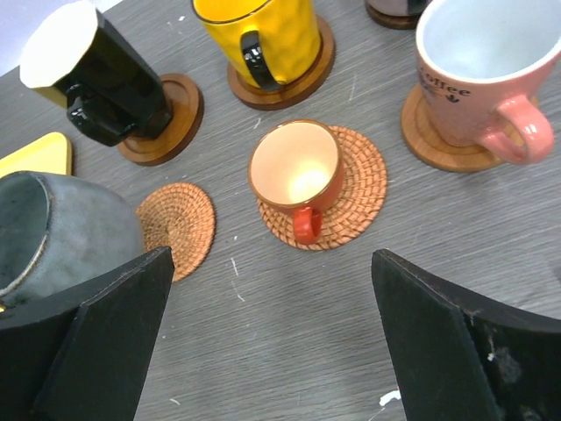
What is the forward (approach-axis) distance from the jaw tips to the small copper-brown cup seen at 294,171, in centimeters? 8.4 centimeters.
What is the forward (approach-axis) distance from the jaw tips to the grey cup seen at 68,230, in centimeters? 3.7 centimeters.
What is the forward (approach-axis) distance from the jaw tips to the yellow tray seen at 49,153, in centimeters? 25.0 centimeters.
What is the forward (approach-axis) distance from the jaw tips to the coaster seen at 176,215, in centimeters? 12.2 centimeters.
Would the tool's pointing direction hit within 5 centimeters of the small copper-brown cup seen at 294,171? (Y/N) Y.
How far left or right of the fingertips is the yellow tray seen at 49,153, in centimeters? Left by 28.2 centimeters.
